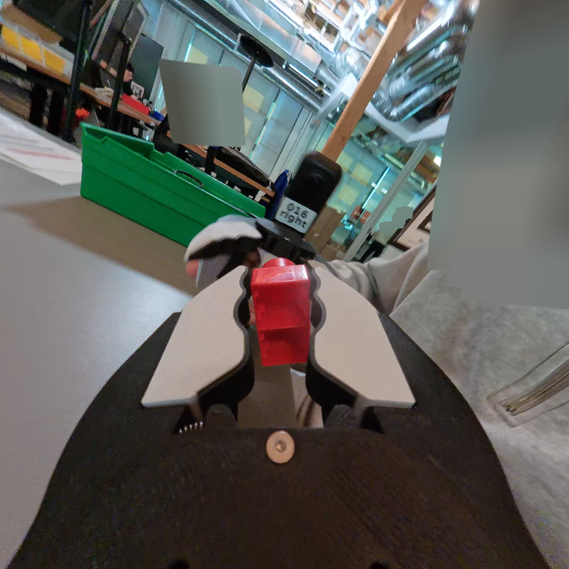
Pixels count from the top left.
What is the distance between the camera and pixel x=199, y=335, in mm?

82 millimeters

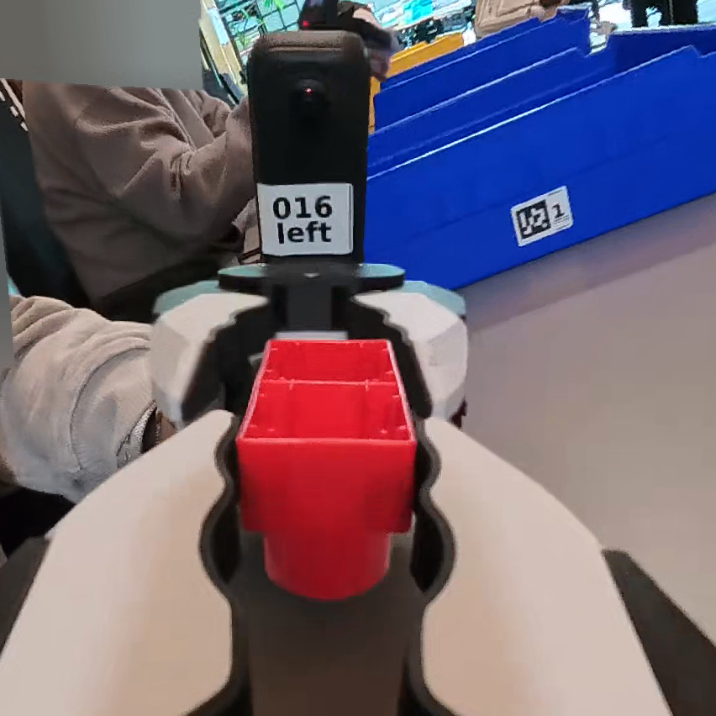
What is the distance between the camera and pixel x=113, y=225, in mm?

1130 millimeters

